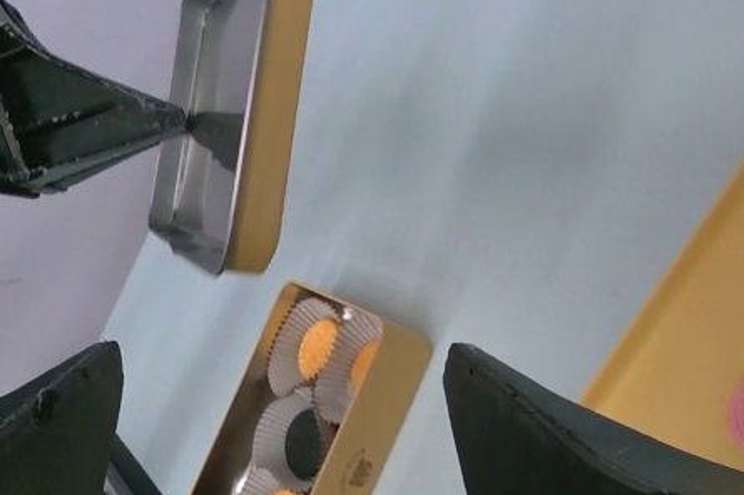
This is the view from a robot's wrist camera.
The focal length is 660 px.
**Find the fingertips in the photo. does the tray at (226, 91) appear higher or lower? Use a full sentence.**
In the photo, the tray at (226, 91) appears higher than the fingertips.

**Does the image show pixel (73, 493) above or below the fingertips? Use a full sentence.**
Pixel (73, 493) appears below the fingertips in the image.

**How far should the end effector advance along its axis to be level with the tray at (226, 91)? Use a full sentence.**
Measured along the approach axis, the fingertips are short of the tray at (226, 91) by 16.1 cm.

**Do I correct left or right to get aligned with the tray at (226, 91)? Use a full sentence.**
From the hand's current position, the tray at (226, 91) is to the left.

